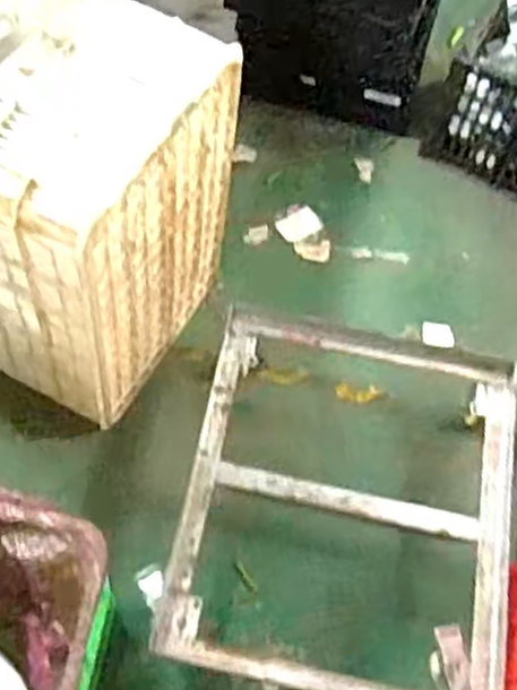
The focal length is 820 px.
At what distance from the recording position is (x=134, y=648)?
4.330 feet

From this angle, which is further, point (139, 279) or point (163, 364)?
point (163, 364)

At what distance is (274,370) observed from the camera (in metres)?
1.600

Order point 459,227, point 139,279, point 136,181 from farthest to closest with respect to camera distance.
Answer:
point 459,227 → point 139,279 → point 136,181

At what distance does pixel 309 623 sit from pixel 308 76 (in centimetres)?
116.2

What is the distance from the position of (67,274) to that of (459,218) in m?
1.024

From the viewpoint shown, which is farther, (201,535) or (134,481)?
(134,481)

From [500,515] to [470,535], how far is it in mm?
59

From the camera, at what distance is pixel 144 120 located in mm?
1070

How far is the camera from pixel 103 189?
1010 mm

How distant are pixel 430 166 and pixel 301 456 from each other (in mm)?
740

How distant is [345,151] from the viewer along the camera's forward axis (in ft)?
6.088

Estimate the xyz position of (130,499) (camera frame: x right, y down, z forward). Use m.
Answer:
(-0.226, 0.270, 1.426)

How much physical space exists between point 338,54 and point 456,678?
1.260 m

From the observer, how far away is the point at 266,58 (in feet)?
6.098

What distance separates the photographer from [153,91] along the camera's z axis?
1096 millimetres

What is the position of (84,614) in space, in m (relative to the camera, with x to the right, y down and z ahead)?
(-0.223, 0.343, 1.033)

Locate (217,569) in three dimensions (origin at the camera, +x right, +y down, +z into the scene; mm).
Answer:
(-70, 372, 1361)

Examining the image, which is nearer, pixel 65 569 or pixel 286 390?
pixel 65 569

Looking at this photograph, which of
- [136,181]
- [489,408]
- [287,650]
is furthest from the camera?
[489,408]

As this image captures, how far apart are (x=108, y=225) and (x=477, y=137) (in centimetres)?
108.6

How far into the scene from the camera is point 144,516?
55.24 inches

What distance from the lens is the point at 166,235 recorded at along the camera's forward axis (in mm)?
1242
